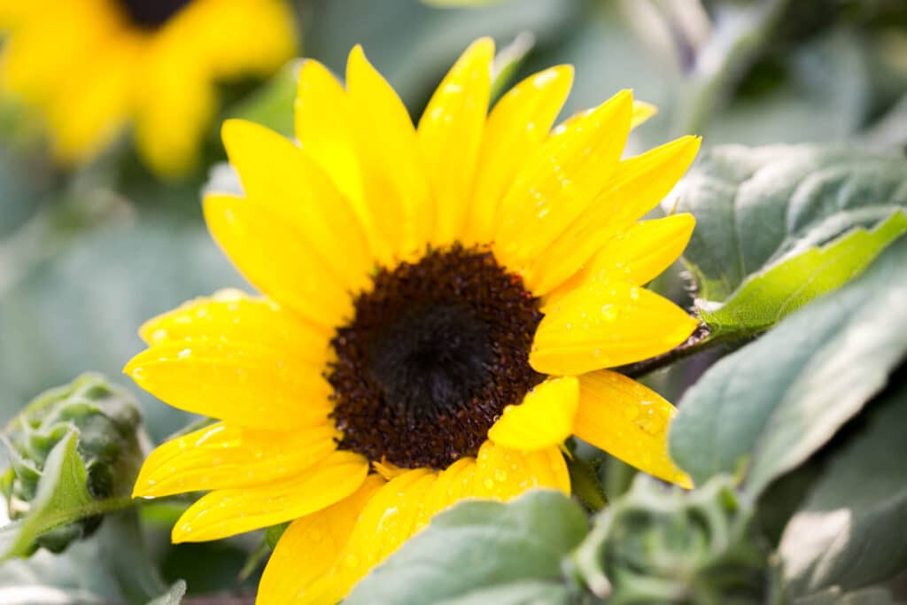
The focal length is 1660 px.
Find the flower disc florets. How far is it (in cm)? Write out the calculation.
Pixel: (432, 357)
Opposite edges: (358, 452), (503, 268)
Size in the image = √((503 − 358)² + (452 − 268)²) = 234 px
Real size ≈ 4.4 cm
Depth = focal length × real size / size in the image = 1660 × 4.4 / 234 = 31.2 cm
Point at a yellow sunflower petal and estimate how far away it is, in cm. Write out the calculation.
Pixel: (388, 159)
Opposite edges: (357, 46), (414, 252)
Size in the image = √((414 − 357)² + (252 − 46)²) = 214 px
Real size ≈ 3.8 cm
Depth = focal length × real size / size in the image = 1660 × 3.8 / 214 = 29.5 cm
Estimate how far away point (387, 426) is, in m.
0.303
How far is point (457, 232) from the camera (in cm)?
30.3
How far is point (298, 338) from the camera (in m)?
0.304
